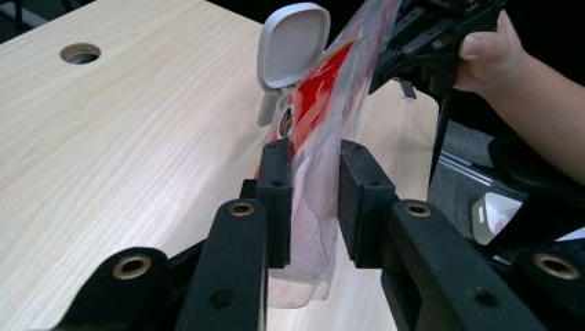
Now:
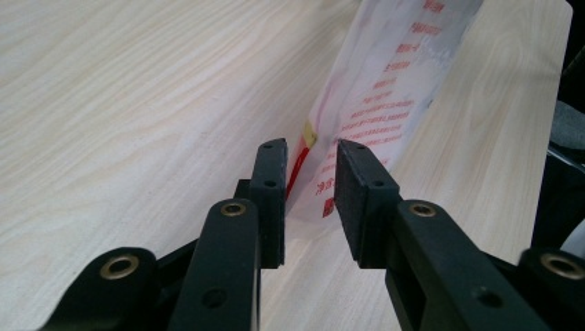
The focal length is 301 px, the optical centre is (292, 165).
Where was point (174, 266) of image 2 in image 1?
on the gripper
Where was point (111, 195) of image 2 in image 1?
out of view
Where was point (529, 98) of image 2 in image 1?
hidden
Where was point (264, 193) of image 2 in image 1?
on the gripper
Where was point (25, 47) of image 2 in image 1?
out of view
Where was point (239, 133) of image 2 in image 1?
hidden
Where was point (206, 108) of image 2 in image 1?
hidden
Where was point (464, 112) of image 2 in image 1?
hidden
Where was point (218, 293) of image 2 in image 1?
on the gripper
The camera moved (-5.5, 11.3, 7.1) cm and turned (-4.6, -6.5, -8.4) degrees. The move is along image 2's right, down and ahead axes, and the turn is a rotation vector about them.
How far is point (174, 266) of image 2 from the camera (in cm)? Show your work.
In image 1: it moves with the camera, so can't triangulate
Depth by eye ≈ 6.6 cm
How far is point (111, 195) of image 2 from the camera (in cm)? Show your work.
In image 1: out of view, so can't triangulate
Depth by eye ≈ 17.1 cm
